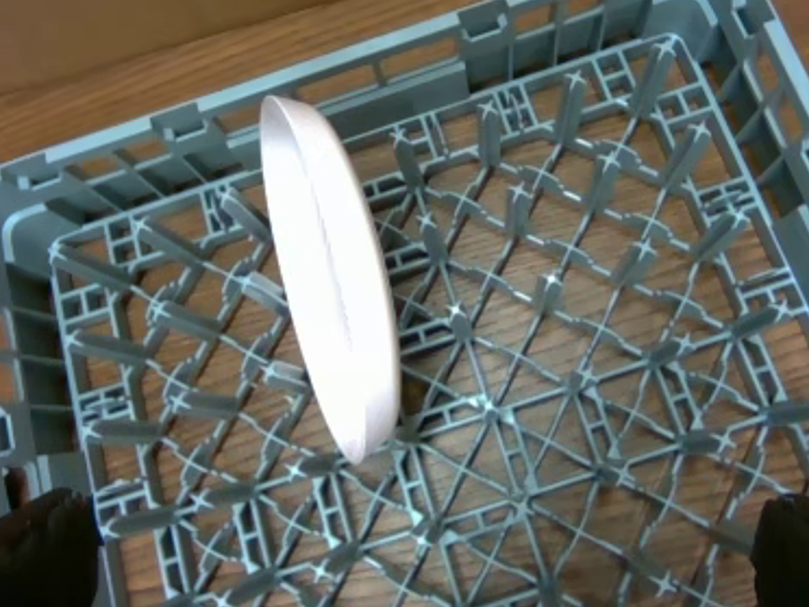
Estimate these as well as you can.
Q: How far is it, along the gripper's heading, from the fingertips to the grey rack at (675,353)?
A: 29.2 cm
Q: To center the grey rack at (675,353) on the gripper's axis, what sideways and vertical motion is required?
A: 14.8 cm to the right, 14.8 cm down
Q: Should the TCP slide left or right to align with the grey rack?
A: right
